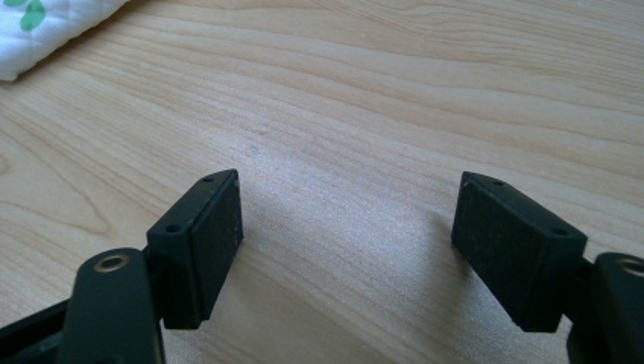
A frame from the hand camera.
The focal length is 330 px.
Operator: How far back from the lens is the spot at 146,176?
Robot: Approx. 115 millimetres.
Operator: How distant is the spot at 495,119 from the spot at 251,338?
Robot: Approx. 116 millimetres.
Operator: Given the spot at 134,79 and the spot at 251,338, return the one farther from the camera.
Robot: The spot at 134,79.
